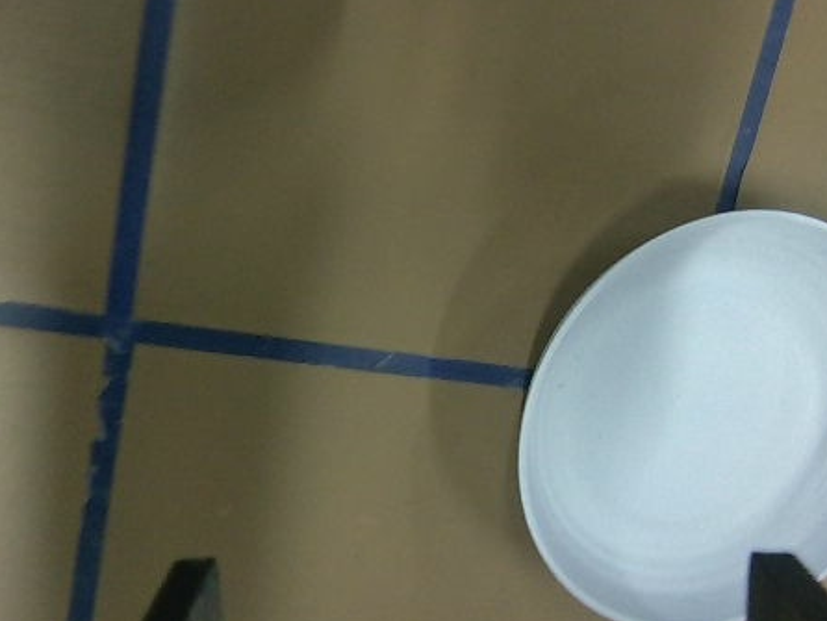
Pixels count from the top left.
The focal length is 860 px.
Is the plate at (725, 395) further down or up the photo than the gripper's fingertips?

Up

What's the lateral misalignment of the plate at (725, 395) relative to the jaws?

Right: 5.3in

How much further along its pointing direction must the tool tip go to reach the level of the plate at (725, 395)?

Roughly 9.8in

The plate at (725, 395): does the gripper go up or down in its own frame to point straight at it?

Down

